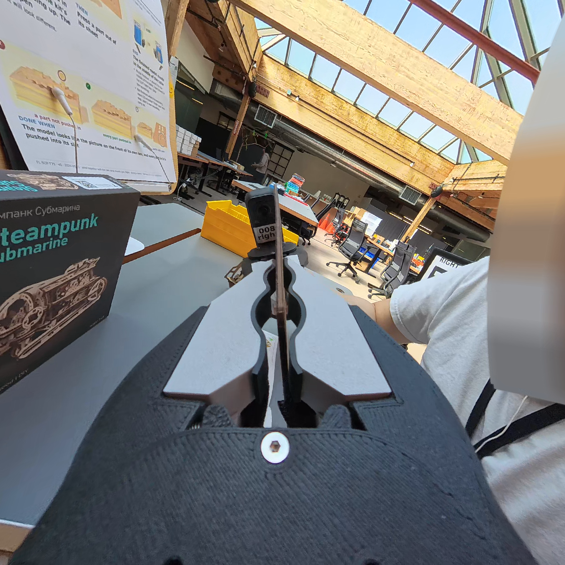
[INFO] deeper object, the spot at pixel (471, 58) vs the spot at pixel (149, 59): The spot at pixel (471, 58).
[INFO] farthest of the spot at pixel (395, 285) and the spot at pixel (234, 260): The spot at pixel (395, 285).
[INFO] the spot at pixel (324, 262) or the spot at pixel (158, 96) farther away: The spot at pixel (324, 262).
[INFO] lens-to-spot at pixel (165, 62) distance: 16.0 inches.
